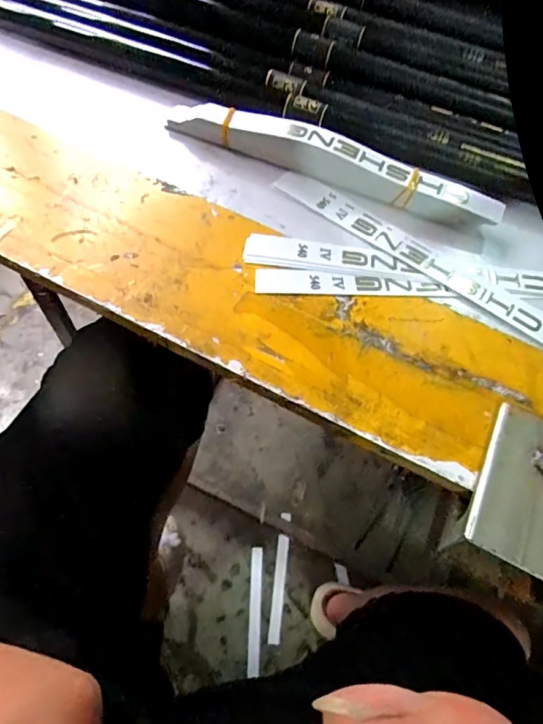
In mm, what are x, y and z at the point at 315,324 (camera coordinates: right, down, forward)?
(27, -23, 293)

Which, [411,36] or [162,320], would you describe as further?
[411,36]

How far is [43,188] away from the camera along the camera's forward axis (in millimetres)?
334

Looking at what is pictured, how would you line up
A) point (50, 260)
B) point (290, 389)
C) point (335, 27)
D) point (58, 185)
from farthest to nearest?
1. point (335, 27)
2. point (58, 185)
3. point (50, 260)
4. point (290, 389)

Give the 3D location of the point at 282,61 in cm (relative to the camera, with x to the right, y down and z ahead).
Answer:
(0.9, -24.0, 38.0)

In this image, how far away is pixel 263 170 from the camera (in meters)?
0.357

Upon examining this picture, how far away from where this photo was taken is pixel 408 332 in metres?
0.297

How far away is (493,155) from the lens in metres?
0.354

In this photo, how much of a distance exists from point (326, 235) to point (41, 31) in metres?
0.319

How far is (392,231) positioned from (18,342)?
0.984 metres

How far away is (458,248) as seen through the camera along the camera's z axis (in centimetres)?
33.0

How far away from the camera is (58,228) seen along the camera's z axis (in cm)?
31.4

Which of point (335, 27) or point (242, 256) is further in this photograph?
point (335, 27)

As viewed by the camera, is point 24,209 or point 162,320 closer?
point 162,320

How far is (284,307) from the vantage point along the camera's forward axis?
0.298 meters

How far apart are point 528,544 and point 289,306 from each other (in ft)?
0.594

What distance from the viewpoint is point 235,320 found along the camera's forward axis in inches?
11.42

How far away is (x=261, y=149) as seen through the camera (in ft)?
1.162

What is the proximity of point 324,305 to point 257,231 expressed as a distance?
2.90 inches

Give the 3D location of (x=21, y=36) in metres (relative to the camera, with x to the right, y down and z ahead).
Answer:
(-0.217, -0.283, 0.413)

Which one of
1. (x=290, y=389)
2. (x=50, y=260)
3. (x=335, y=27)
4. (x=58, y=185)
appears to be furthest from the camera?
(x=335, y=27)

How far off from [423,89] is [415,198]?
11.1 centimetres

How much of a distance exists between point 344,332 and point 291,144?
15.0 cm
